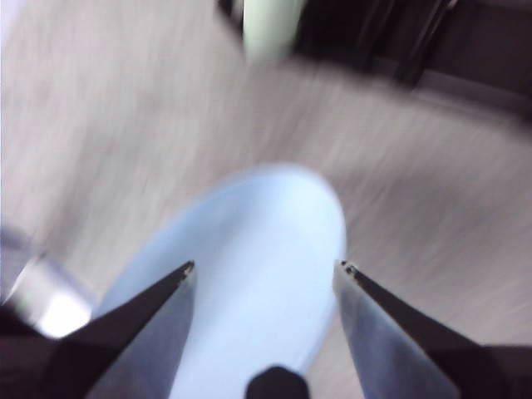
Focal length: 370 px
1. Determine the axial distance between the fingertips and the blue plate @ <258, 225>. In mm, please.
Around 173 mm to go.
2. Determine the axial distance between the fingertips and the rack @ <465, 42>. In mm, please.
Around 263 mm to go.
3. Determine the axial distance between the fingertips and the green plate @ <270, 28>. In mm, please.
Around 245 mm to go.
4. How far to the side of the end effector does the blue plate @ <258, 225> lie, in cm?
1.1 cm to the left, roughly.
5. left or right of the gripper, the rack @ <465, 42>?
Confirmed: right.
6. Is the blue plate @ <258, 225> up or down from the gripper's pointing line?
It's down in the gripper's frame.
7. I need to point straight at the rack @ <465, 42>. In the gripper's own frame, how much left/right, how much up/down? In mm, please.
The gripper should go 180 mm to the right and 81 mm up.
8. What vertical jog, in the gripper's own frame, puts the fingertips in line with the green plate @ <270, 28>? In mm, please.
You'd move 92 mm up.
